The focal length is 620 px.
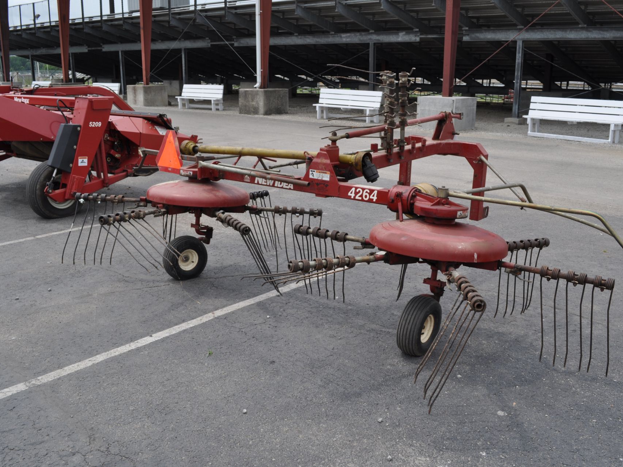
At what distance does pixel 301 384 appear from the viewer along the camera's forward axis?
3.61 metres

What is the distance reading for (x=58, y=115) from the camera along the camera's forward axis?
7704 mm

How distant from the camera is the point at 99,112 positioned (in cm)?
725

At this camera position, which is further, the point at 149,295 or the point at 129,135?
the point at 129,135

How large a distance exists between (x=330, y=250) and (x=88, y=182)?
3.30 meters

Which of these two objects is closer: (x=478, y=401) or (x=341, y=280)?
(x=478, y=401)

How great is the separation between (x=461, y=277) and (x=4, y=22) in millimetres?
33242

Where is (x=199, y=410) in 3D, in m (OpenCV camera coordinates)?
(-0.60, 0.95, 3.34)

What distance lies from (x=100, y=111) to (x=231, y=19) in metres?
17.3

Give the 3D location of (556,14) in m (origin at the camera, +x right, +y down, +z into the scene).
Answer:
(6.68, -5.96, 16.79)

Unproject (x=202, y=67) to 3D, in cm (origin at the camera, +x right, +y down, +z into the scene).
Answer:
(-602, -919, 3467)

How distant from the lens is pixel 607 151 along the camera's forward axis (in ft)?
42.1

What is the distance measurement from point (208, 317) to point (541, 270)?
236 cm

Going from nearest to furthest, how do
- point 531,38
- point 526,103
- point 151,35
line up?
point 531,38 < point 526,103 < point 151,35

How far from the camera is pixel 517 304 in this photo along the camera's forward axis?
4862 millimetres

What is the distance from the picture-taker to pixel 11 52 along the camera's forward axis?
4298 centimetres

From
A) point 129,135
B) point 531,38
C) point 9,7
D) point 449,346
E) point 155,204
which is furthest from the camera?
point 9,7

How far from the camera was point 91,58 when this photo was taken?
38.8 m

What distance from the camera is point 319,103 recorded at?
65.2ft

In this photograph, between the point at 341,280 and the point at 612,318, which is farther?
the point at 341,280

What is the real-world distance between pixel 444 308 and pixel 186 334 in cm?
193

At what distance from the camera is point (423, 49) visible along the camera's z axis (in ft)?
77.3

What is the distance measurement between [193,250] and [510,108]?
20294mm
